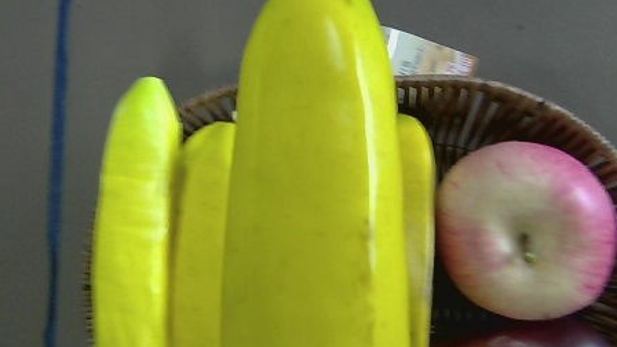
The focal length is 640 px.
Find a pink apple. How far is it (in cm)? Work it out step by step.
Location: (528, 222)
Edges: (527, 142), (527, 318)
Size in pixels = 318 - 142 = 176 px
Real size ≈ 8.0 cm
Distance = focal length · real size / size in pixels = 640 · 8.0 / 176 = 29.1 cm
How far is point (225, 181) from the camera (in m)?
0.28
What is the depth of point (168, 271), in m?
0.28
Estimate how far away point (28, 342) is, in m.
0.42
